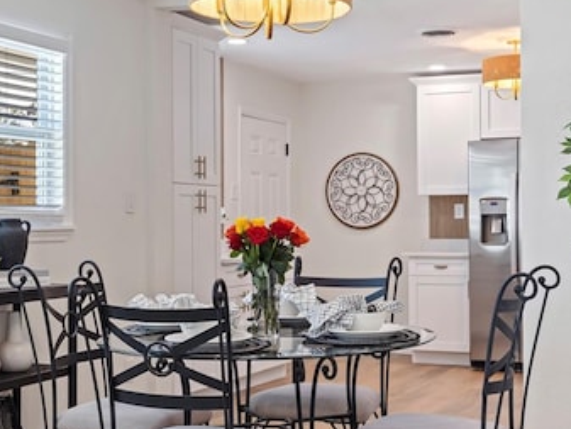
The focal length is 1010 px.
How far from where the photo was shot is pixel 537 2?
4897 mm

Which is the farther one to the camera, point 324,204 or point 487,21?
point 324,204

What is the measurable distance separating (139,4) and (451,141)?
3.53 meters

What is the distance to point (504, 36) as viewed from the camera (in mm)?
6910

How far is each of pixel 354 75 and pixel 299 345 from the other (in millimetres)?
5802

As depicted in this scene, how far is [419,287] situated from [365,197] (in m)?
1.10

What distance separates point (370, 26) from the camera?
6462 mm

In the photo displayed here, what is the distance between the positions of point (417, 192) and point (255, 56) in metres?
1.89

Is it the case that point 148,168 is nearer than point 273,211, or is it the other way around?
point 148,168

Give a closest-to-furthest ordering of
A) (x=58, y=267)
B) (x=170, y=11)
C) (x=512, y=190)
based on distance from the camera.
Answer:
1. (x=58, y=267)
2. (x=170, y=11)
3. (x=512, y=190)

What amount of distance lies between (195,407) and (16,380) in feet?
4.74

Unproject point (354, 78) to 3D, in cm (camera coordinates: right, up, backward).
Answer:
(61, 118, -887)

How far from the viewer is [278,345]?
10.2 feet

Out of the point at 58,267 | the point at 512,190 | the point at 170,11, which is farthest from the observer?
the point at 512,190

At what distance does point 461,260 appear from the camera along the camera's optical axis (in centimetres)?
803

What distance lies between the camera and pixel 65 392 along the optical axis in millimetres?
4892

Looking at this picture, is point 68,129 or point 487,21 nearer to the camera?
point 68,129

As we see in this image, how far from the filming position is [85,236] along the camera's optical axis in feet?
16.4

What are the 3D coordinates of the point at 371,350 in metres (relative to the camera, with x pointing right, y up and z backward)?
(0.26, -0.40, -3.02)

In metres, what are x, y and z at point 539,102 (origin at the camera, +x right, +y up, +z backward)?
(1.22, 0.54, -4.89)

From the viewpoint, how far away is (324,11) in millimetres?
3665

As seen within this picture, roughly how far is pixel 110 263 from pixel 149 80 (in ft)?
3.43

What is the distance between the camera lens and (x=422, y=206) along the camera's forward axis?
8677 millimetres
